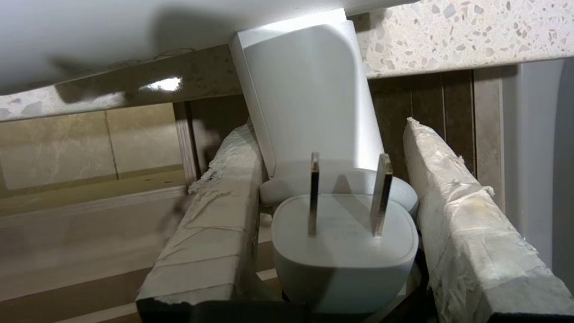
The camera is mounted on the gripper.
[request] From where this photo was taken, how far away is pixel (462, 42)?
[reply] 15.8 cm
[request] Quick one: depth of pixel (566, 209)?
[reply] 48.1 cm
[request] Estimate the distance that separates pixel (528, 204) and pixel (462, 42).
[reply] 41.2 cm
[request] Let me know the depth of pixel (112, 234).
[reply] 66.4 cm
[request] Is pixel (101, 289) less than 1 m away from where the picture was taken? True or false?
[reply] True
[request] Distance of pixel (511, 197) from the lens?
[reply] 46.9 cm
